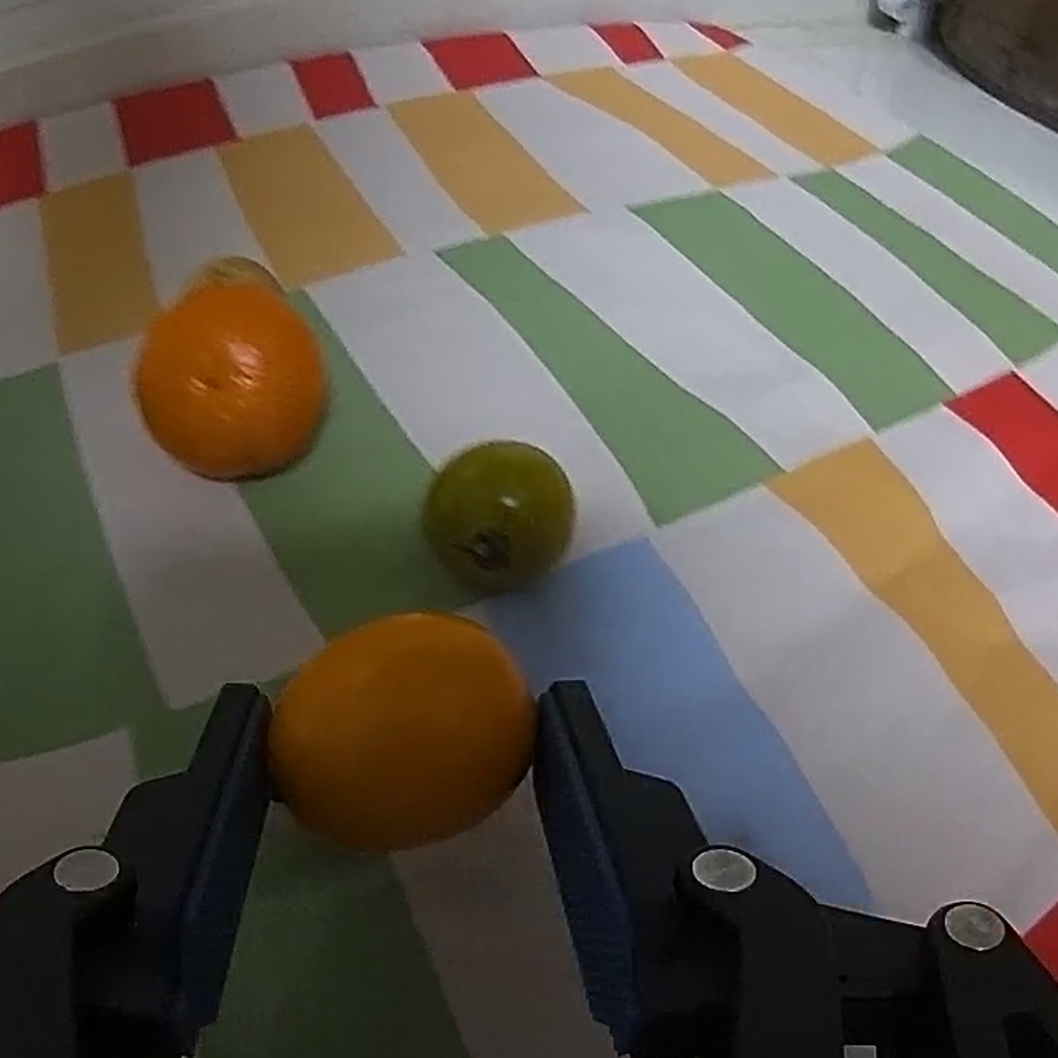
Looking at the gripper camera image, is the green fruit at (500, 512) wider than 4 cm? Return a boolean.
False
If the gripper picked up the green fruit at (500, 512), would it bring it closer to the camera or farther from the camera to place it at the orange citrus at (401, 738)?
Closer.
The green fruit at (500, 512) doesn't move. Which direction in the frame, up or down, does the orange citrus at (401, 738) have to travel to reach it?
Up.
